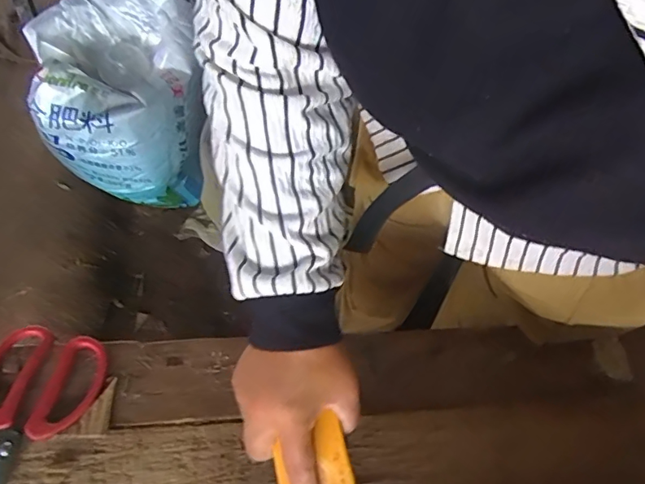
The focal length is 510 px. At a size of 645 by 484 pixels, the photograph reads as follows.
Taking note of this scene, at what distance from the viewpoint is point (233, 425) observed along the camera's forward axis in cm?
49.4

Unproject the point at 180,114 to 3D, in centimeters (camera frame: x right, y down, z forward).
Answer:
(-34.3, -30.7, 121.4)

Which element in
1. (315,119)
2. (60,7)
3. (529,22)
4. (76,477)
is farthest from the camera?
(60,7)

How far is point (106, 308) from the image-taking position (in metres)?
1.238

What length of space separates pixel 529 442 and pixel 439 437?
0.323 ft

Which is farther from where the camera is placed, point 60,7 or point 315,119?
point 60,7

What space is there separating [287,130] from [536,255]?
264mm

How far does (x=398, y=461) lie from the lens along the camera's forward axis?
499 mm

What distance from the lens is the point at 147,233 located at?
1.420 meters

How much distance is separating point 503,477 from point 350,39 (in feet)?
1.462

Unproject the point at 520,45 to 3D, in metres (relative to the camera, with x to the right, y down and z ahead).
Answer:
(0.073, -0.073, 0.190)

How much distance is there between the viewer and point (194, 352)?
0.527m

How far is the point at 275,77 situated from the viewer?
342 mm

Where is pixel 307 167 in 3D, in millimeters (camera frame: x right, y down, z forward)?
(-11, -53, 362)

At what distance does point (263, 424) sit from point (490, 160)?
0.251m

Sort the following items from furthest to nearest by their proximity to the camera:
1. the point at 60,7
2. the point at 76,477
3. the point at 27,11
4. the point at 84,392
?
the point at 27,11 > the point at 60,7 > the point at 84,392 > the point at 76,477

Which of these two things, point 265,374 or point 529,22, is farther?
point 265,374

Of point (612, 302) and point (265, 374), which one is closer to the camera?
point (265, 374)

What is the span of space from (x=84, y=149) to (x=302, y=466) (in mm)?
1051

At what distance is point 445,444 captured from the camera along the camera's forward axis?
51.9 centimetres

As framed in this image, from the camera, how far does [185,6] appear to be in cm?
129.1

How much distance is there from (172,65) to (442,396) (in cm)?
102.9

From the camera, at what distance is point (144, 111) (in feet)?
3.859
